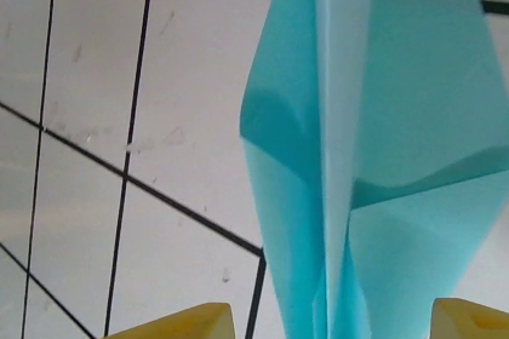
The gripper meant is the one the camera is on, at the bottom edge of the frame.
Q: Sighting down the gripper, is the paper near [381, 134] within 8.5mm of that line?
A: no
Q: how far do I still have to push forward to be even with the paper
A: around 66mm
